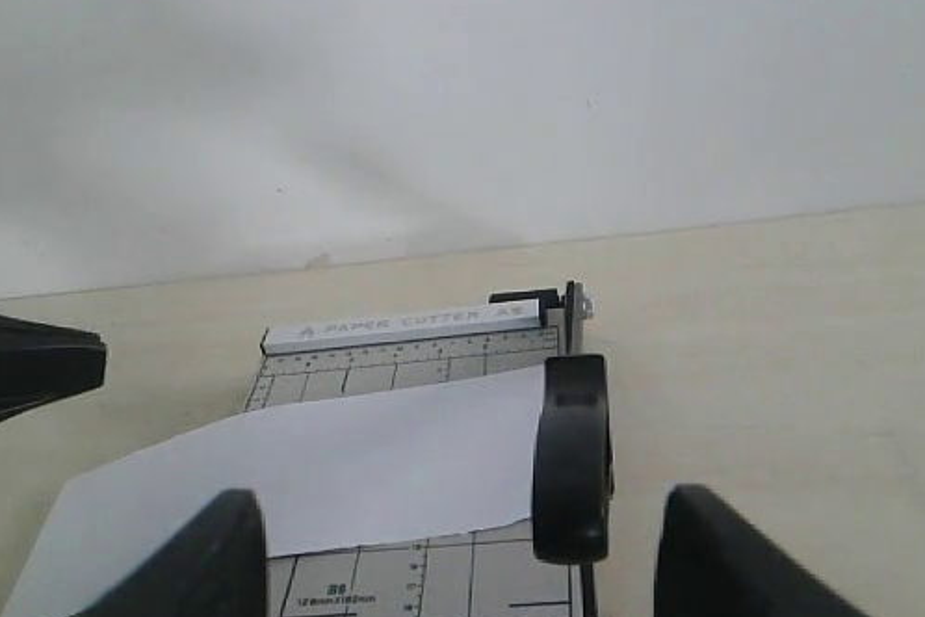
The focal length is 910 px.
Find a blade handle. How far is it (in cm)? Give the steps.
Position in the image: (576, 456)
Endpoints: (534, 459), (610, 459)
Apparent span = 610 - 534 = 76 px
Actual span ≈ 1.9 cm
Distance = focal length × actual span / apparent span = 910 × 1.9 / 76 = 22.8 cm
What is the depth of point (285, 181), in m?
0.649
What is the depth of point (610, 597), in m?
0.397
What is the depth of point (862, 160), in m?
0.603
